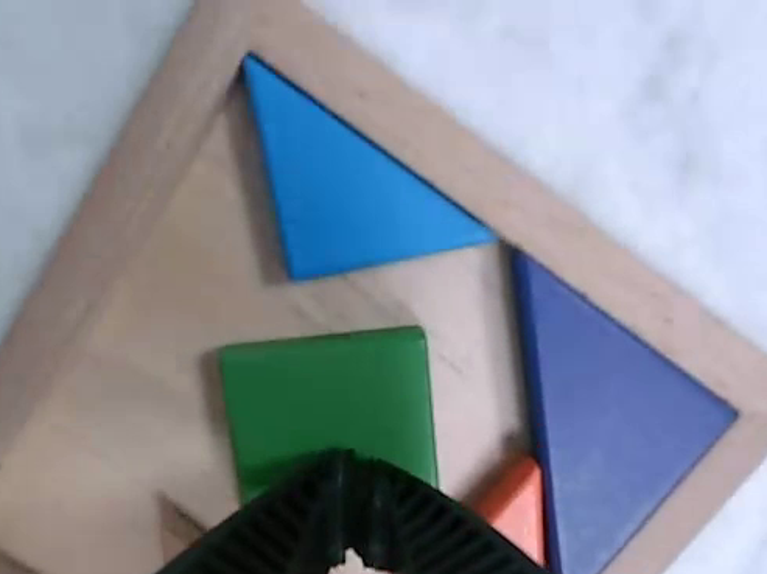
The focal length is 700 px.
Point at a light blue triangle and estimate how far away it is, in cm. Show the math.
Pixel: (346, 187)
Opposite edges: (285, 262), (373, 144)
Apparent size = √((373 - 285)² + (262 - 144)²) = 147 px
Physical size ≈ 2.3 cm
Distance from the camera = focal length · physical size / apparent size = 700 · 2.3 / 147 = 11.0 cm
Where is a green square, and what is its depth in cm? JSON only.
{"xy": [330, 405], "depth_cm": 11.8}
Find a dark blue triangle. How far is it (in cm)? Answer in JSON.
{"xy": [609, 411], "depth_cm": 11.8}
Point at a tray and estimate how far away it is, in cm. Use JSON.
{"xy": [112, 358], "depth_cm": 12.2}
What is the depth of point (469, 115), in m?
0.114
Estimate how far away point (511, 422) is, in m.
0.125
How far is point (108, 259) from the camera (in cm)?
11.7
